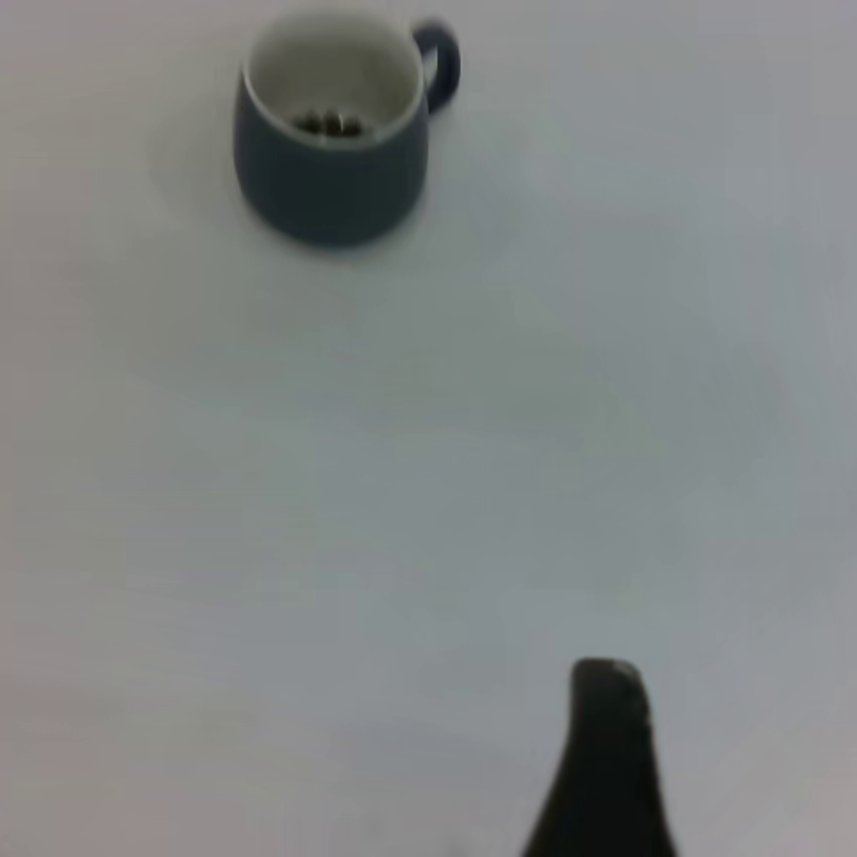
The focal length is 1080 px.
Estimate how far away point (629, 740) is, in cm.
10.5
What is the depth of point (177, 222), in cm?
55.2
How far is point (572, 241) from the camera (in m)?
0.577
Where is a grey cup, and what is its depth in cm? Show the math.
Pixel: (336, 102)
Opposite edges: (236, 114), (427, 141)
Span in the image = sqrt((427 - 236)^2 + (141 - 114)^2) = 193 px
True span: about 9.0 cm
Depth = focal length * true span / span in the image = 1080 * 9.0 / 193 = 50.4 cm
